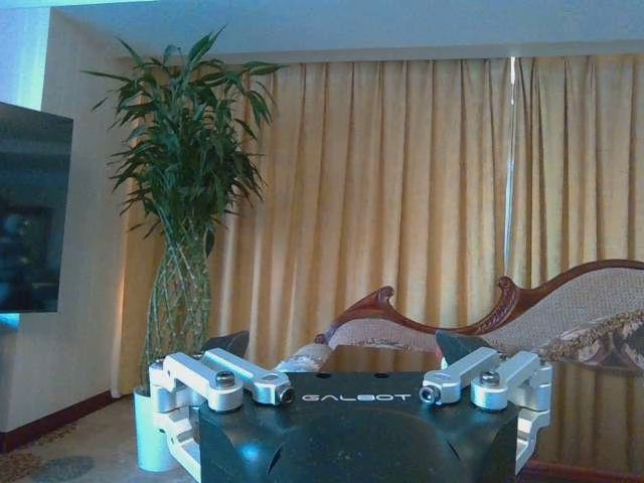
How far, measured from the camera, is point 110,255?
8.508ft

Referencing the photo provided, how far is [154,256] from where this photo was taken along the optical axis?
2.713 meters

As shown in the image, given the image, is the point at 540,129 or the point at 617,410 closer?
the point at 617,410

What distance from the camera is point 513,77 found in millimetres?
2447

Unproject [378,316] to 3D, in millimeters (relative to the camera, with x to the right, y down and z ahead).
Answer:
(261, 338, 1917)

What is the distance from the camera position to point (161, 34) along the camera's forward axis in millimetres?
2307

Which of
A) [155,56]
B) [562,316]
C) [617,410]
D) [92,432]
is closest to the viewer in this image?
[617,410]

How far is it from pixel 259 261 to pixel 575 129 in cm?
211.5

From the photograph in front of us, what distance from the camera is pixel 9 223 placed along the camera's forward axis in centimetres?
175.9

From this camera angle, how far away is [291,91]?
103.60 inches

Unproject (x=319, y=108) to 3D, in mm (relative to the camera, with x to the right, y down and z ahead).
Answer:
(-35, -910, 2600)

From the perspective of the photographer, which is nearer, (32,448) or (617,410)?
(617,410)

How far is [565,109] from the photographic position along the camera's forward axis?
7.912 ft

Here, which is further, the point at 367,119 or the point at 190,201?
the point at 367,119

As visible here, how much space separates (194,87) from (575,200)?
2253mm

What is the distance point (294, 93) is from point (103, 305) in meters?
1.867

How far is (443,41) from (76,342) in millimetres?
2788

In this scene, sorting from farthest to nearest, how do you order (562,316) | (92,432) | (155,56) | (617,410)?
(155,56), (92,432), (562,316), (617,410)

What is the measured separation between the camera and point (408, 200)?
247.6 centimetres

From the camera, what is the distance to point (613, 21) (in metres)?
2.016

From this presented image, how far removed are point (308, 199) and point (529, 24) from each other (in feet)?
5.083

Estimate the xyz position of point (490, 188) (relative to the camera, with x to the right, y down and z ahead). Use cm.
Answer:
(100.5, -35.1, 239.5)

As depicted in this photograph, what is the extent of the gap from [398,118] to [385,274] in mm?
999
